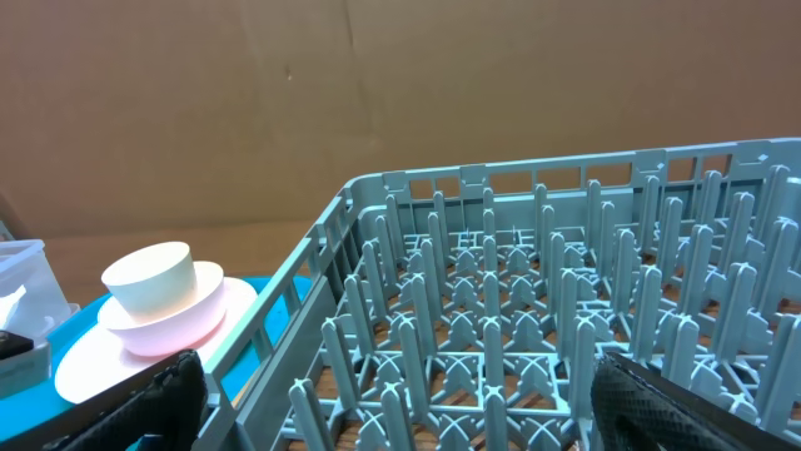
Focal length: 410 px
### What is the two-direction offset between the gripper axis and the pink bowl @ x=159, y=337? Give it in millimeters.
Shift 217 mm to the left and 174 mm down.

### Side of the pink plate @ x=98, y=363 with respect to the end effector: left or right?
Looks like left.

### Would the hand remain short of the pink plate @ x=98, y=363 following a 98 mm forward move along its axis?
Yes

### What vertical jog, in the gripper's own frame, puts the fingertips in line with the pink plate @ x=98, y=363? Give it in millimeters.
Move the gripper 205 mm down.

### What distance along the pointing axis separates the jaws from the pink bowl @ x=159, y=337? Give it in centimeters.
Something like 21.6 cm.

